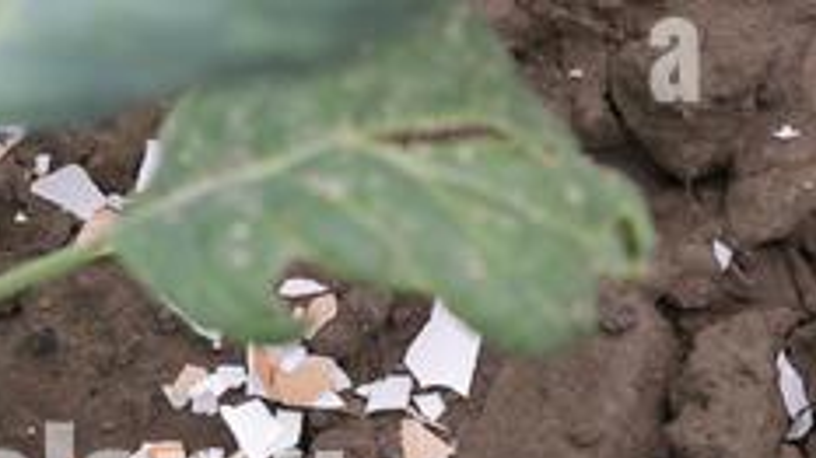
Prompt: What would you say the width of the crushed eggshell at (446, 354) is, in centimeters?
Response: about 1.5 cm

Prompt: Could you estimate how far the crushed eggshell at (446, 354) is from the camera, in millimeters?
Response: about 712 mm

